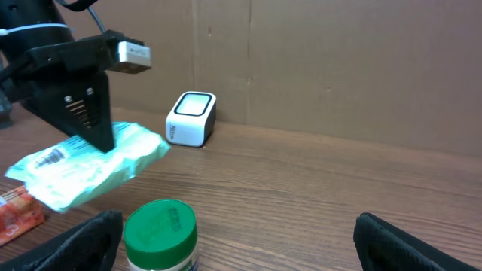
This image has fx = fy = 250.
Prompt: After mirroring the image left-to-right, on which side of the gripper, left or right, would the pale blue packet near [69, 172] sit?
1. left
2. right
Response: 2. right

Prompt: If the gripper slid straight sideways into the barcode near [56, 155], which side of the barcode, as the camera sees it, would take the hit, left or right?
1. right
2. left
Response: 1. right

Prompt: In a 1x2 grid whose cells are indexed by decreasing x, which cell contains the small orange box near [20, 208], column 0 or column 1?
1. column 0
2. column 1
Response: 2. column 1

